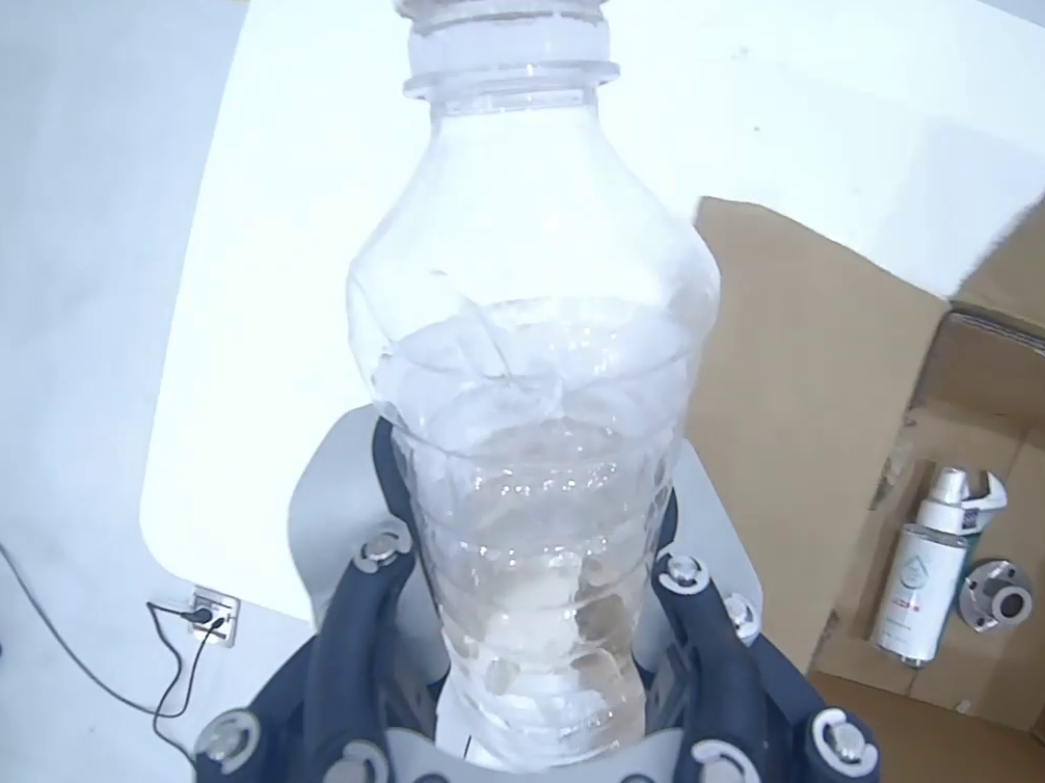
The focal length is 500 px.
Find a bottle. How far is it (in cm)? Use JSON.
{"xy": [935, 545], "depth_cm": 33.8}
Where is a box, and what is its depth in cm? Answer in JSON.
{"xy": [893, 374], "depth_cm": 19.8}
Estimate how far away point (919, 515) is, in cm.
35.1
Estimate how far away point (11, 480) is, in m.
1.052
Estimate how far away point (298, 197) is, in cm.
36.8
